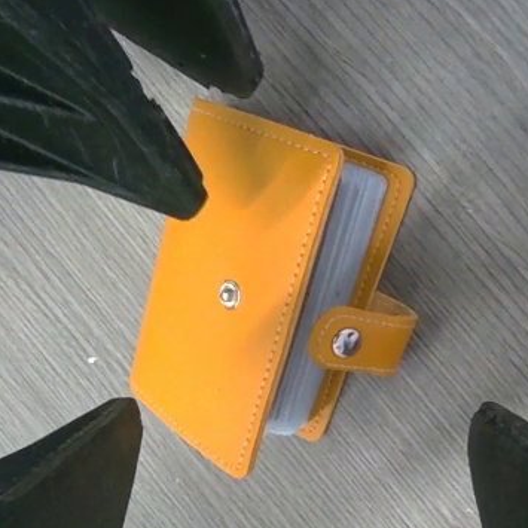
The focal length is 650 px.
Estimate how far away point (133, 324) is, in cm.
25.6
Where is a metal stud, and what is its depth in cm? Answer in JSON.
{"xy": [348, 336], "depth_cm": 19.5}
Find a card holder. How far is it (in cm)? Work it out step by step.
Location: (220, 342)
Edge pixels: (242, 476), (321, 139)
Size in pixels = √((321 − 242)² + (476 − 139)²) = 346 px
True size ≈ 10.3 cm
Distance from the camera = focal length × true size / size in pixels = 650 × 10.3 / 346 = 19.3 cm
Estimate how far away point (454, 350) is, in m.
0.219
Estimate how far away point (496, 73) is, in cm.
19.5
